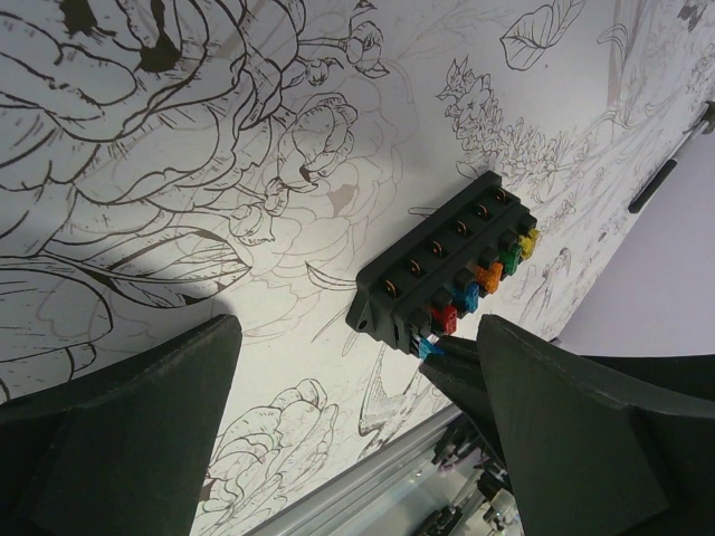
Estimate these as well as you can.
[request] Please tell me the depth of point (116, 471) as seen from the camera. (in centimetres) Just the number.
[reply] 7.9
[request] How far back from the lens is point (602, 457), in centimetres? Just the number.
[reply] 7.3
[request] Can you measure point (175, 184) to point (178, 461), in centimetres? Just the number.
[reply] 6.8
